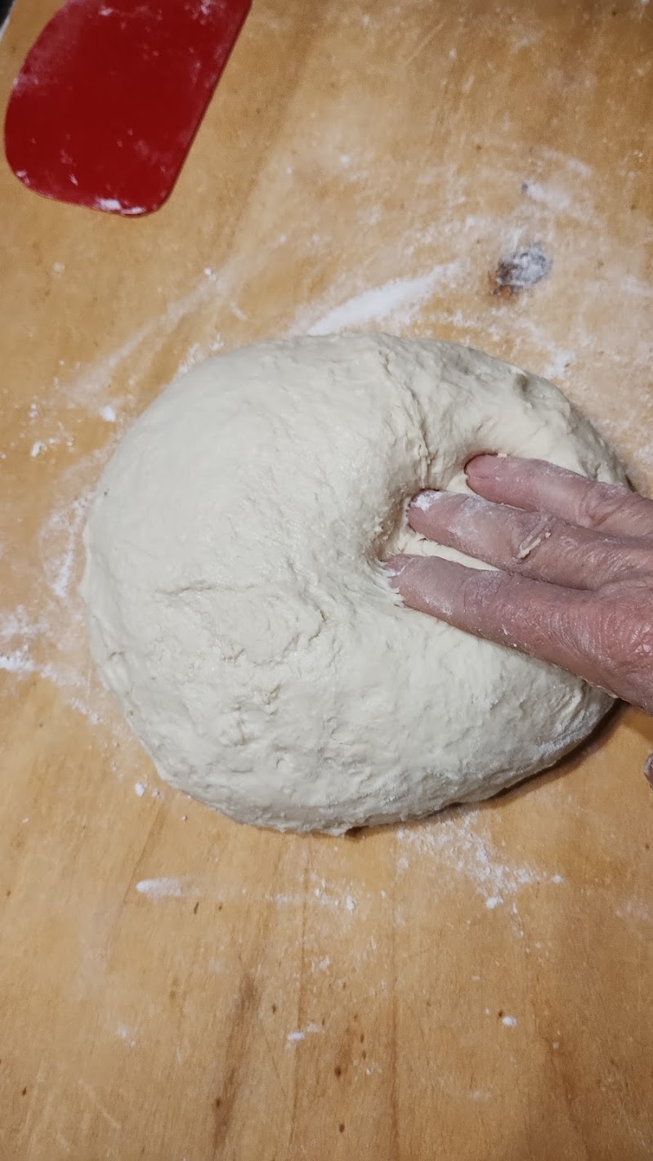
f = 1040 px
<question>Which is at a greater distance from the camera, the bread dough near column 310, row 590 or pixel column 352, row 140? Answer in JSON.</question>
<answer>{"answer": "pixel column 352, row 140"}</answer>
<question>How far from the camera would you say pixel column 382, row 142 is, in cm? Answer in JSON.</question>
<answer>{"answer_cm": 53.3}</answer>
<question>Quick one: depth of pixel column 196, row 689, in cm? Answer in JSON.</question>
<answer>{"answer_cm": 40.6}</answer>
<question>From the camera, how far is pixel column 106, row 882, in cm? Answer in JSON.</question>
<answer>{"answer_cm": 44.8}</answer>
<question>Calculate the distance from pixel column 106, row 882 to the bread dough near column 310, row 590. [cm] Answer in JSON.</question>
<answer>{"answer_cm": 16.3}</answer>
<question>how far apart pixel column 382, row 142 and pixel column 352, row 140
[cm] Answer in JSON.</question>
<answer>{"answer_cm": 1.5}</answer>
